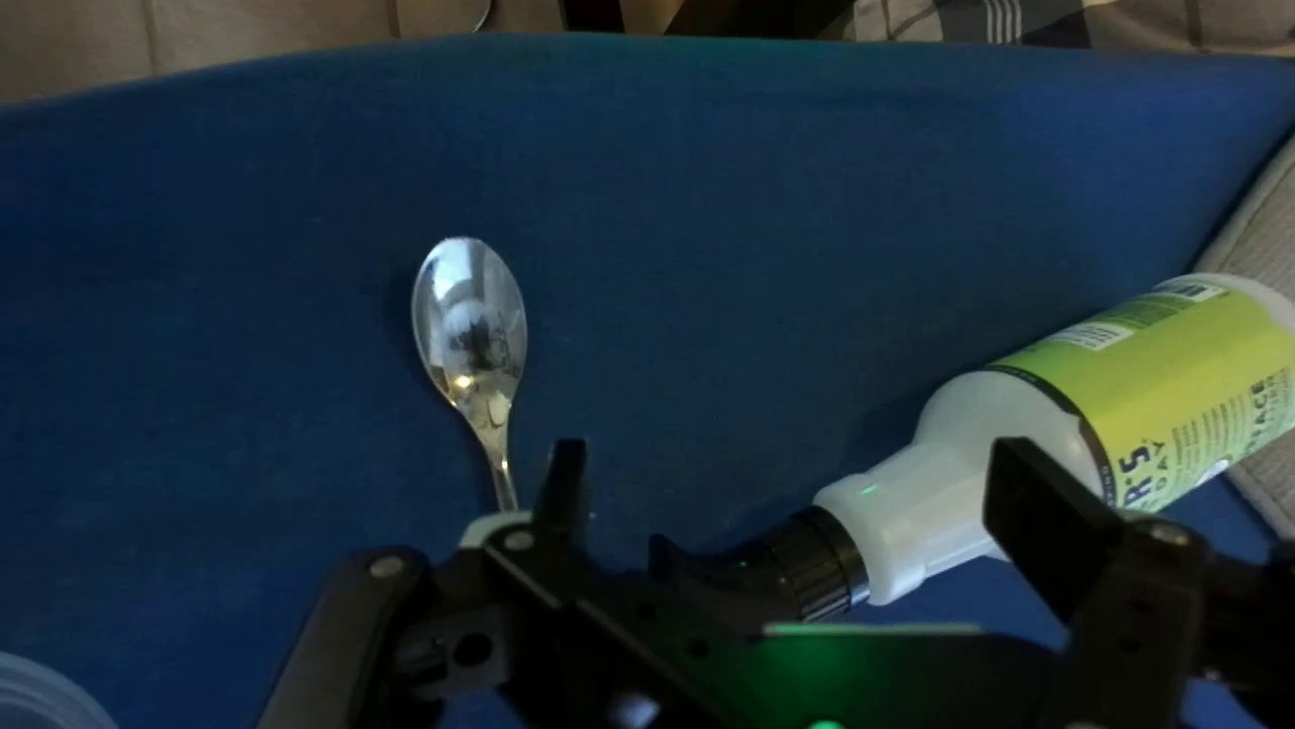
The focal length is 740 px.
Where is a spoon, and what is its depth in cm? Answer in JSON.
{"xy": [469, 312], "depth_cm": 21.5}
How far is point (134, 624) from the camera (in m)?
0.204
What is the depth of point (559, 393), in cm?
24.1
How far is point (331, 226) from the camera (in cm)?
22.7
